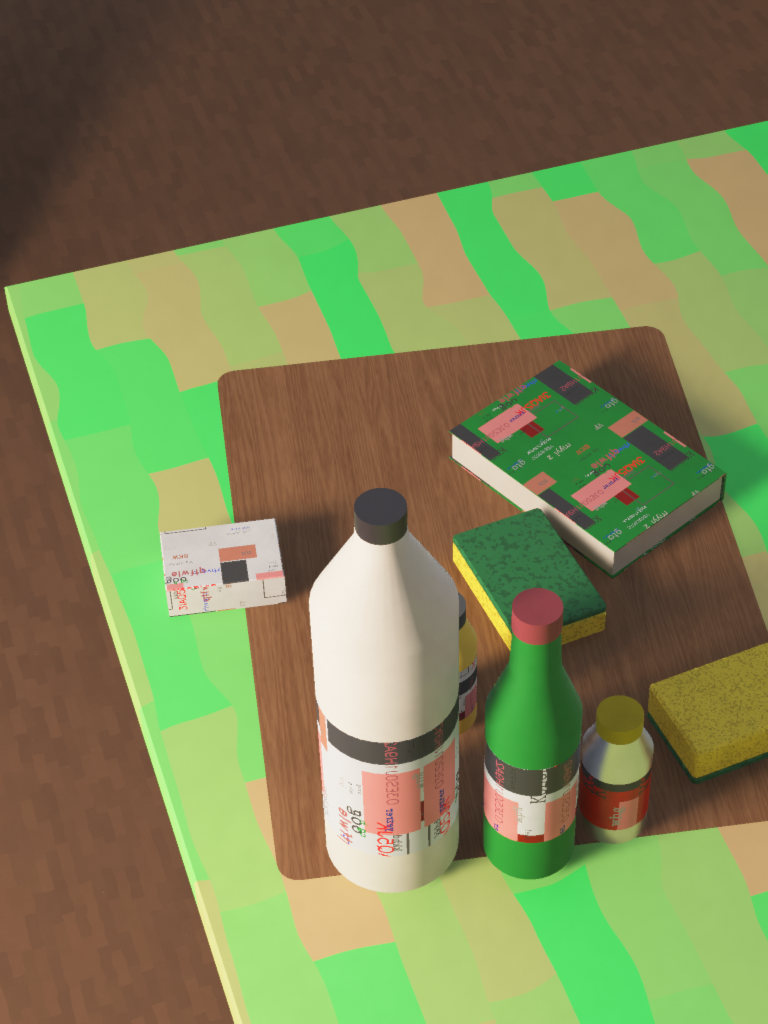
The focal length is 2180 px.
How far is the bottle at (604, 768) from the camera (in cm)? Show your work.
True size ≈ 4.5 cm
Edges: (580, 766), (650, 772)
Size in the image = √((650 − 580)² + (772 − 766)²) = 70 px
Depth = focal length × true size ÷ size in the image = 2180 × 4.5 ÷ 70 = 140.1 cm
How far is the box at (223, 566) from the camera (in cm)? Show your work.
True size ≈ 8.5 cm
Edges: (164, 574), (281, 560)
Size in the image = √((281 − 164)² + (574 − 560)²) = 118 px
Depth = focal length × true size ÷ size in the image = 2180 × 8.5 ÷ 118 = 157.0 cm
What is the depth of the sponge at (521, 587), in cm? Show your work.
True size ≈ 7.7 cm
Edges: (485, 610), (572, 555)
Size in the image = √((572 − 485)² + (610 − 555)²) = 103 px
Depth = focal length × true size ÷ size in the image = 2180 × 7.7 ÷ 103 = 163.0 cm
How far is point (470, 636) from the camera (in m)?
1.455
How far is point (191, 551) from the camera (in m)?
1.596
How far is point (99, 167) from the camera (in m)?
3.533
